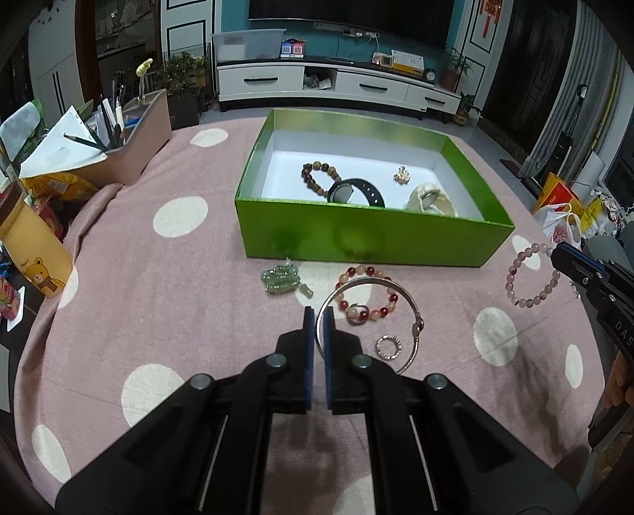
| the open green box at (373, 234) z-depth | 0.203 m |
| the small gold charm at (403, 174)/the pink cloth at (167, 285) closer to camera | the pink cloth |
| depth to the surface at (295, 131) | 0.323 m |
| camera-to-surface at (291, 176) distance | 0.312 m |
| less depth (the surface at (330, 330) vs the surface at (474, 277)) | the surface at (330, 330) |
